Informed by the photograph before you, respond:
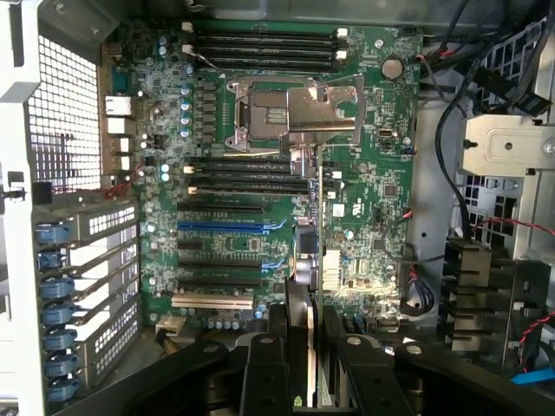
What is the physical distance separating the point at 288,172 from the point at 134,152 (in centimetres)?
15.8

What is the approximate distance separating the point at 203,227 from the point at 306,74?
187 mm

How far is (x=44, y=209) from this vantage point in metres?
0.23

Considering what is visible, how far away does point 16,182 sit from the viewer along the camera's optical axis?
20.5cm

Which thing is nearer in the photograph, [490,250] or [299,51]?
[490,250]

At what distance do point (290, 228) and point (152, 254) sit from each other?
0.15 meters

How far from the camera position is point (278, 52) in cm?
33.3

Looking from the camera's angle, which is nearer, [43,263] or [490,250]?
[43,263]

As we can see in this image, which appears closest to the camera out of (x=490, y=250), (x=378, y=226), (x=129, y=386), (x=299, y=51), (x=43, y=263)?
(x=129, y=386)

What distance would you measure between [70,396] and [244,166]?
24.4cm

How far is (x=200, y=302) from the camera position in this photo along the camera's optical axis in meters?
0.36

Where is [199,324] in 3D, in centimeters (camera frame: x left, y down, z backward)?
(8.6, 12.5, -37.7)

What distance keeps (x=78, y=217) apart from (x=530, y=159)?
1.143ft

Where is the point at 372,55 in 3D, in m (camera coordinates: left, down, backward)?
(-0.094, -0.155, -0.334)

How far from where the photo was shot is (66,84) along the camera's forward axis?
0.26m

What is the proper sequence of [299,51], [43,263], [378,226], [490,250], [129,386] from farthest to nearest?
[378,226], [299,51], [490,250], [43,263], [129,386]

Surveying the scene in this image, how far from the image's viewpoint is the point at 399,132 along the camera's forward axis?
0.34m

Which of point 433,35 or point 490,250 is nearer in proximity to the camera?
point 490,250

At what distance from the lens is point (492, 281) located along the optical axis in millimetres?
288

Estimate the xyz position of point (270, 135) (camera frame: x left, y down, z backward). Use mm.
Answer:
(7, -77, -344)

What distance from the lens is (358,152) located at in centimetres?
34.8

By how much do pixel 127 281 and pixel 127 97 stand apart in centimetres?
17.8

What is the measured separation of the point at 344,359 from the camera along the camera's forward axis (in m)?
0.10
